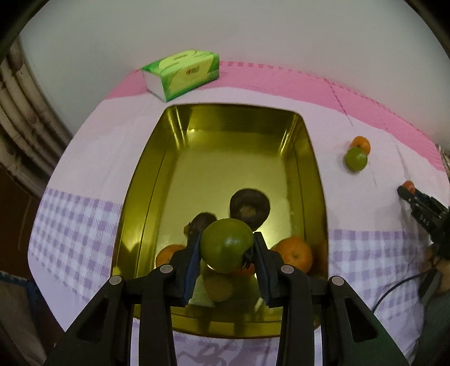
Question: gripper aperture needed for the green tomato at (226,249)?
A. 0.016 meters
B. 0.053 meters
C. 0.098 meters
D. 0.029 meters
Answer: D.

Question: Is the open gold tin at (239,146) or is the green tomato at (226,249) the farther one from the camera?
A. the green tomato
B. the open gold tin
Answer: B.

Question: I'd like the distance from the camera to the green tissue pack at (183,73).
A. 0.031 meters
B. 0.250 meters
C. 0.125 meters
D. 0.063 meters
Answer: B.

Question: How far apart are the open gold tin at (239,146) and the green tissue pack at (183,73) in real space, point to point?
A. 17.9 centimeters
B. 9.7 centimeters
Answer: A.

